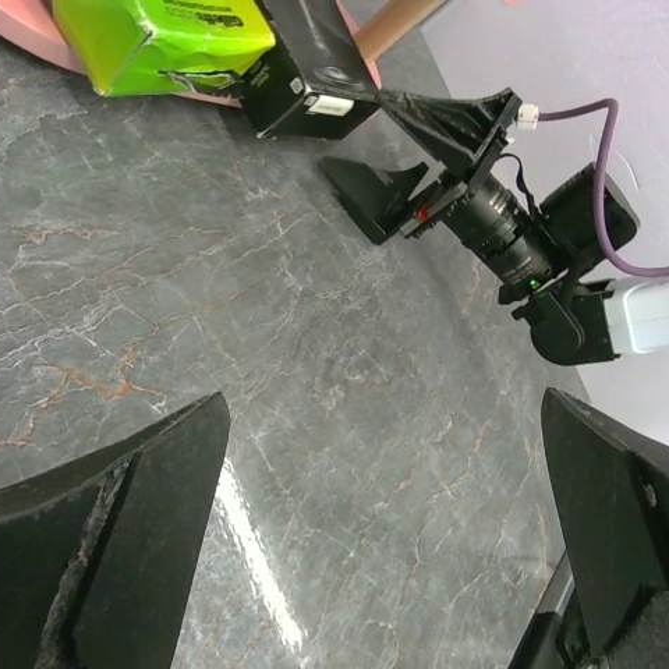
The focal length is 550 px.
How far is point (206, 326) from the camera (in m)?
0.32
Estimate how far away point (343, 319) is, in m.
0.41
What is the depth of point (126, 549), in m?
0.09
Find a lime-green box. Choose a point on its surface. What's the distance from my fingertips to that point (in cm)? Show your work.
Where the fingertips would meet: pixel (383, 405), depth ≈ 14.9 cm
Lime-green box: pixel (138, 48), depth ≈ 25.8 cm
Forward = object depth - fingertip depth = 25.8 - 14.9 = 10.9 cm
Right of the fingertips ≈ -11.8 cm
Down from the fingertips ≈ -15.7 cm
Straight-line distance = sqrt(forward^2 + right^2 + down^2) = sqrt(10.9^2 + (-11.8)^2 + (-15.7)^2) = 22.5 cm
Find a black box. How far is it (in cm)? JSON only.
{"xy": [308, 87], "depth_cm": 33.9}
